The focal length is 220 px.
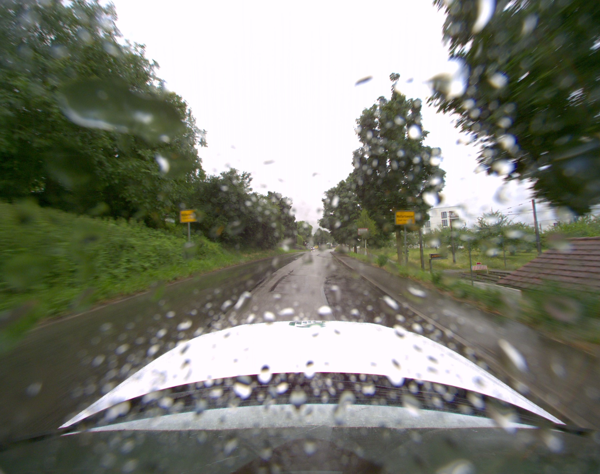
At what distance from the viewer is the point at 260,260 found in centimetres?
1952

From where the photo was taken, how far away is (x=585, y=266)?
25.2ft

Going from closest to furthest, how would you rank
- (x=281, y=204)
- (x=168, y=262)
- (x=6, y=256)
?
(x=6, y=256) < (x=168, y=262) < (x=281, y=204)

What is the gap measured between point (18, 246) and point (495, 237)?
46983mm

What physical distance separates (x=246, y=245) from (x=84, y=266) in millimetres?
15608

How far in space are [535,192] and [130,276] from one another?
10.7 m

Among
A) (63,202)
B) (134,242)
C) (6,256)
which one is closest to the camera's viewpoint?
(6,256)

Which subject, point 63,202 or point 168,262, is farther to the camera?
point 63,202

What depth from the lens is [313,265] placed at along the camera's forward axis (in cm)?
1352

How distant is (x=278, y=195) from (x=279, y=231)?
835 inches

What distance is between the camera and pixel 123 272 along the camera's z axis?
675 cm

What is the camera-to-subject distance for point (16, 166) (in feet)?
32.8

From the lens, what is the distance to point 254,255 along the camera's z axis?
67.4 feet

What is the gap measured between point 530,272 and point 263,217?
17.3 m

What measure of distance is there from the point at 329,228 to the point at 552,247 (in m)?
23.2

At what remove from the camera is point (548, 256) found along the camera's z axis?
30.2 feet

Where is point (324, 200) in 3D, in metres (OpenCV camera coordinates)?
(3.02, -5.12, 32.66)

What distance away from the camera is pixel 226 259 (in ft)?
45.9

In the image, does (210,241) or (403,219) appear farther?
(210,241)

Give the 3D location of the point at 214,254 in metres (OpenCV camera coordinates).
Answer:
(-5.64, 1.16, 14.10)

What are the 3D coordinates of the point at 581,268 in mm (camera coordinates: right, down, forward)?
(9535, 1108, 7718)

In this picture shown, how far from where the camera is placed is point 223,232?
16.0 m

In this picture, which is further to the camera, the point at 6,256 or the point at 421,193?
the point at 421,193
